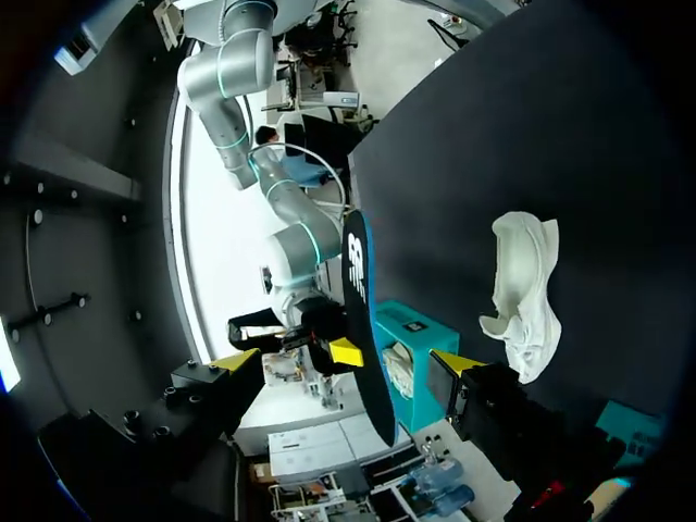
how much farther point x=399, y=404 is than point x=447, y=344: 0.15 m
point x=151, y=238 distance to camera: 2.24 m
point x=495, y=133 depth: 0.31 m
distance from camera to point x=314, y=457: 2.17 m
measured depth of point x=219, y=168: 2.69 m
